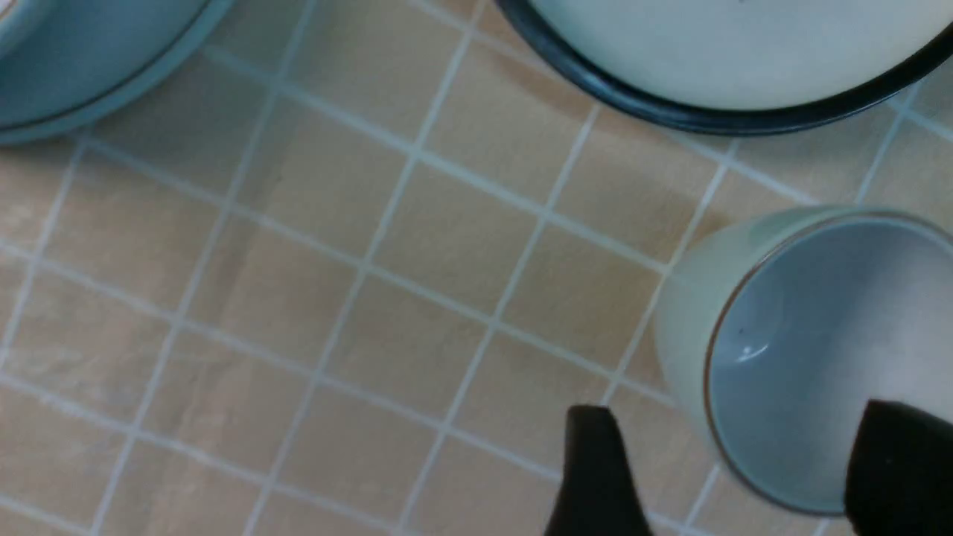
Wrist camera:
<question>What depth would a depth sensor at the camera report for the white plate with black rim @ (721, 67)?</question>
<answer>roughly 8.3 inches</answer>
